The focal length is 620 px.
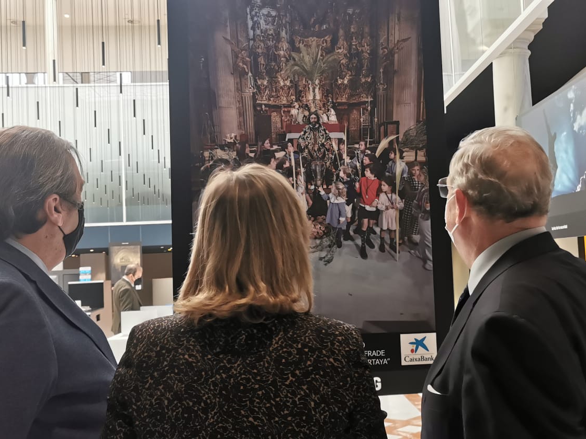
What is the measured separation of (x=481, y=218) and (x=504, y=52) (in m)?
4.40

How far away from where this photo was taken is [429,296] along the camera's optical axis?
90.9 inches

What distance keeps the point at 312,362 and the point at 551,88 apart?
31.8ft

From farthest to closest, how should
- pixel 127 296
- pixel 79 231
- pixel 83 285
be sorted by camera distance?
pixel 83 285 > pixel 127 296 > pixel 79 231

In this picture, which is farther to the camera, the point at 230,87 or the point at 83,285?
the point at 83,285

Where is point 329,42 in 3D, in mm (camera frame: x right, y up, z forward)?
(138, 661, 2304)

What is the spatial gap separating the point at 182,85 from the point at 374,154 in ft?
2.43

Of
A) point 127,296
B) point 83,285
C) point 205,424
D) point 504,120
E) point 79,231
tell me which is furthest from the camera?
point 83,285

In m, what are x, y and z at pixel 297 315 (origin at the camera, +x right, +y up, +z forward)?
(0.01, -0.18, 1.14)

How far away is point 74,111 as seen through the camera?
12515 millimetres

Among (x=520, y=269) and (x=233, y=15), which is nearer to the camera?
(x=520, y=269)

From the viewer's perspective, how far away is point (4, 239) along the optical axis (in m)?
1.29

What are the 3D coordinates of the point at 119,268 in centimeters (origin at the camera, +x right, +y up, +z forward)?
(-395, -113, 1417)

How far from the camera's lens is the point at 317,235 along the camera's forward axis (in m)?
2.29

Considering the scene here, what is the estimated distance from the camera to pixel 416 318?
2.30 m

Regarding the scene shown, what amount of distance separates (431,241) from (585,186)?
72.4 inches

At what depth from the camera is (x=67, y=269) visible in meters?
15.0

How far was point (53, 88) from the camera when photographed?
12.5m

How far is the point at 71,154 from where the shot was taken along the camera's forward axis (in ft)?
4.62

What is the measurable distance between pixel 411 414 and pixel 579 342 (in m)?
5.13

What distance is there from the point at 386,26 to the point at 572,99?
1900 mm

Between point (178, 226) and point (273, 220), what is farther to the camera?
point (178, 226)

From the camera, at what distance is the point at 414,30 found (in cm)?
232
